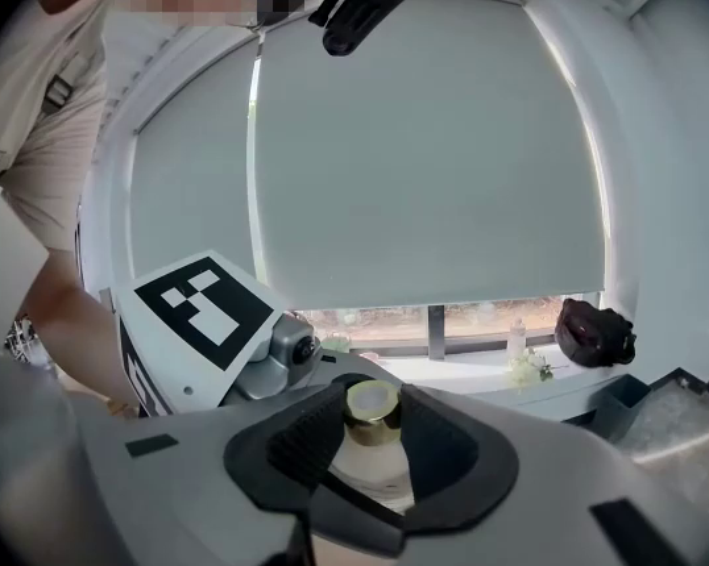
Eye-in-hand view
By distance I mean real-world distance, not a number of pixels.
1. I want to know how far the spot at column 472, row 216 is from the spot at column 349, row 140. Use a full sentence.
A string stretched from the spot at column 472, row 216 to the spot at column 349, row 140 would measure 25.2 inches.
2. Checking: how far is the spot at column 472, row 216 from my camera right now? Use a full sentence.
The spot at column 472, row 216 lies at roughly 28.3 inches from the camera.
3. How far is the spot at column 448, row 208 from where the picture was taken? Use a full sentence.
The scene depth at the spot at column 448, row 208 is 29.1 inches.
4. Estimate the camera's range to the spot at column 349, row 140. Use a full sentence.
From the viewpoint of this photo, the spot at column 349, row 140 is 31.5 inches away.
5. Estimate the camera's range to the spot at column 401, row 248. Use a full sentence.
The z-distance from the camera to the spot at column 401, row 248 is 32.2 inches.
